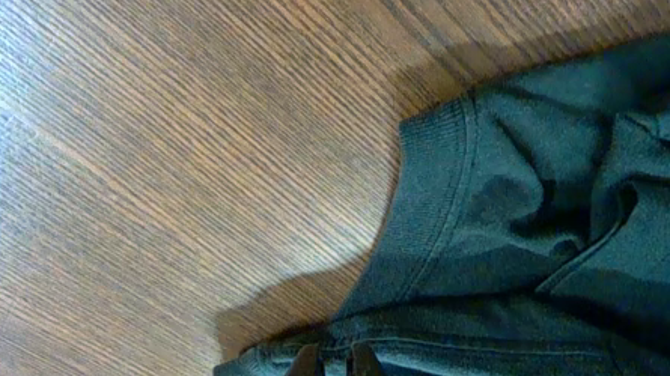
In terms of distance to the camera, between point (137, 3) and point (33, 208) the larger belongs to point (33, 208).
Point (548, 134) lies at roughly 16.1 centimeters from the camera.
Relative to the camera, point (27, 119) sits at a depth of 16.5 centimeters.
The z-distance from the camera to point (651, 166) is 15.7 centimeters.
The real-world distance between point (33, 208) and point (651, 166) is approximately 21.5 centimeters.
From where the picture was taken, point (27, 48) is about 15.5 centimeters away.
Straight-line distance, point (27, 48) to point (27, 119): 2.4 centimeters.
